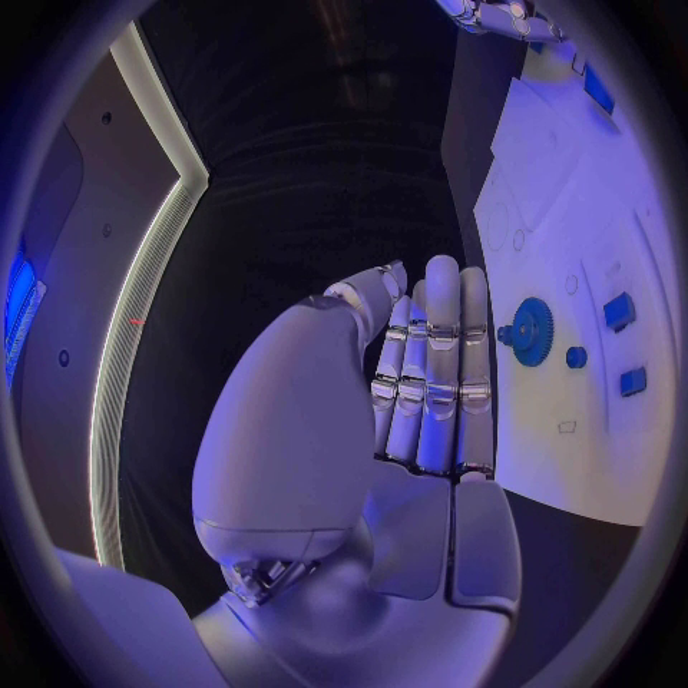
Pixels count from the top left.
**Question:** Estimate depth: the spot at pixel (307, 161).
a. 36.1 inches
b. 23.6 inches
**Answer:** a.

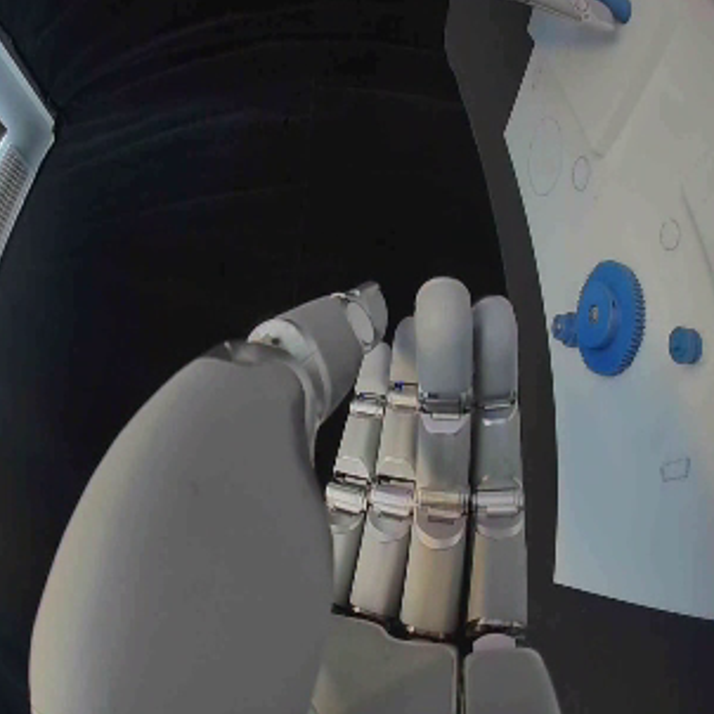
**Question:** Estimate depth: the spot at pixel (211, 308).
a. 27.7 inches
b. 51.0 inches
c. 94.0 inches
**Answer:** a.

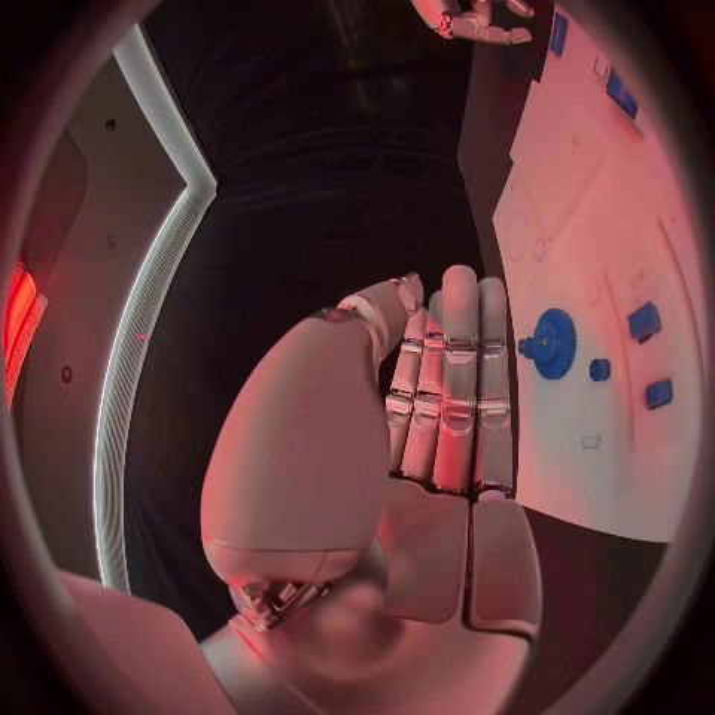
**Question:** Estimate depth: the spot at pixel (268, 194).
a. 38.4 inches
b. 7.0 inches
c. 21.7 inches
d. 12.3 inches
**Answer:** a.

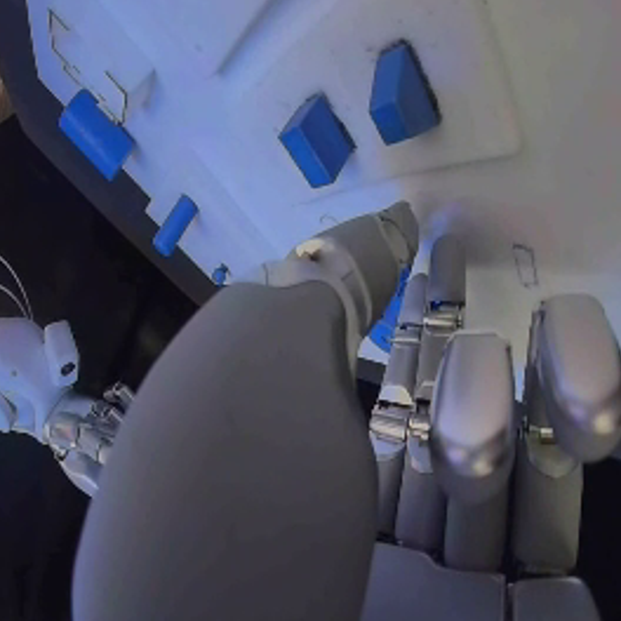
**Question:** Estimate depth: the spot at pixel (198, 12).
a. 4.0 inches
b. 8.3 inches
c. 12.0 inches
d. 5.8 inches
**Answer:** a.

